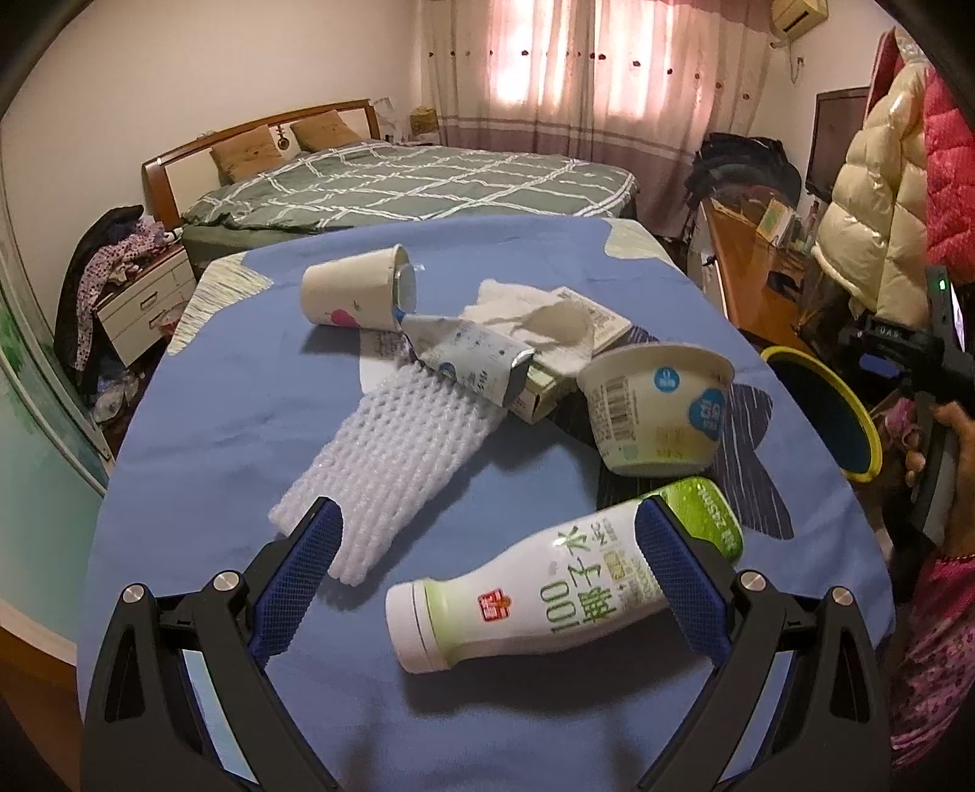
> If the robot was trying to centre the paper cup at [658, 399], did its aim overshoot to the right?
No
> Which way should the paper cup be pushed to move it toward the middle of the photo, right or left?
Left
